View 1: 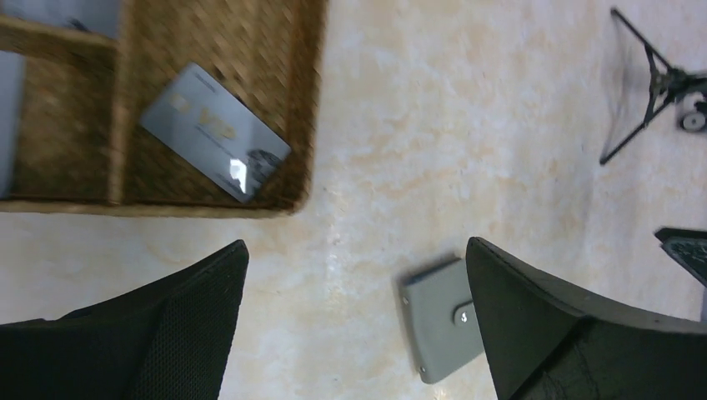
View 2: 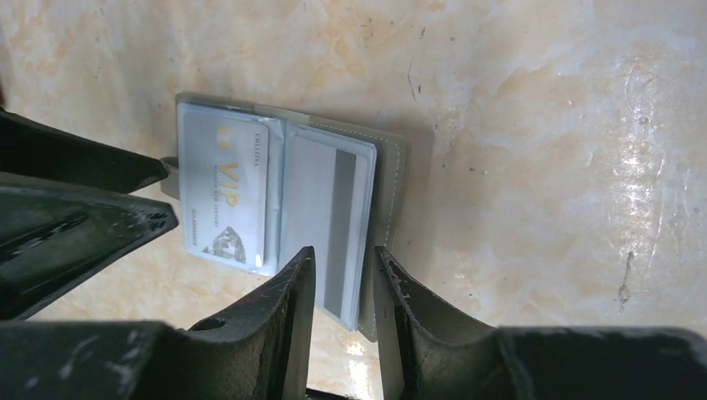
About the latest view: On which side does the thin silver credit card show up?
Left.
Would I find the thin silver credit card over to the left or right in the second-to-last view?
Left.
